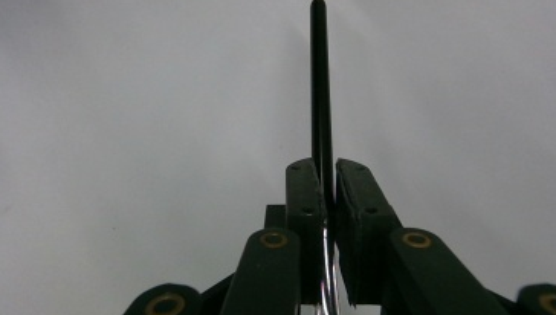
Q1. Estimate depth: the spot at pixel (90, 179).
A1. The distance from the camera to the spot at pixel (90, 179) is 16.3 cm.

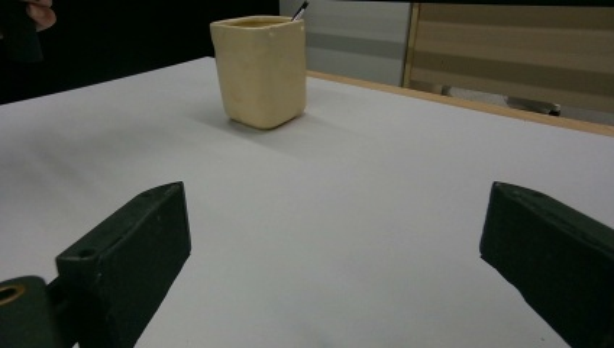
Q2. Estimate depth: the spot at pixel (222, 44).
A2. The distance from the camera to the spot at pixel (222, 44) is 32.5 cm.

